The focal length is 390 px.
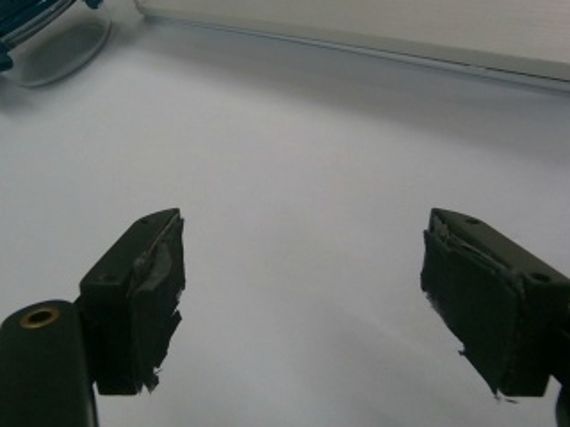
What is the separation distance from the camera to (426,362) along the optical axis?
145mm

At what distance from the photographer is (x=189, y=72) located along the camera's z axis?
30.7cm

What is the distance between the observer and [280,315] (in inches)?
6.83

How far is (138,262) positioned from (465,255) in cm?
6.8

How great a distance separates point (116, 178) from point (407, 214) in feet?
0.63

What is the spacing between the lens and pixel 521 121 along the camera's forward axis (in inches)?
7.44

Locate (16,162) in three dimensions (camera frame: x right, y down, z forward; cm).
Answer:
(-22.3, -4.2, 31.1)

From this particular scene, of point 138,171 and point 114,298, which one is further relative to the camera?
point 138,171

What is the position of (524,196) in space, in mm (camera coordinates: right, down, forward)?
(103, -7, 169)

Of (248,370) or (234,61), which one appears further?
(234,61)

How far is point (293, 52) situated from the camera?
0.911 ft

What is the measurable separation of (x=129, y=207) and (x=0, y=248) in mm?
102

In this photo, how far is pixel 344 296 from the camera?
0.17 meters

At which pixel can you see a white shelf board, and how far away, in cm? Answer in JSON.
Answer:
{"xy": [394, 36], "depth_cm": 23.0}

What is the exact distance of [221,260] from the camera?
20.0 cm

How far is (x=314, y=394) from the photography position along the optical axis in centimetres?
15.1

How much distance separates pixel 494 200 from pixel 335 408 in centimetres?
11.0

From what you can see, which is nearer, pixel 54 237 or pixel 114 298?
pixel 114 298

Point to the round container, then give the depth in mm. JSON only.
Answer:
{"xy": [29, 36], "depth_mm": 360}
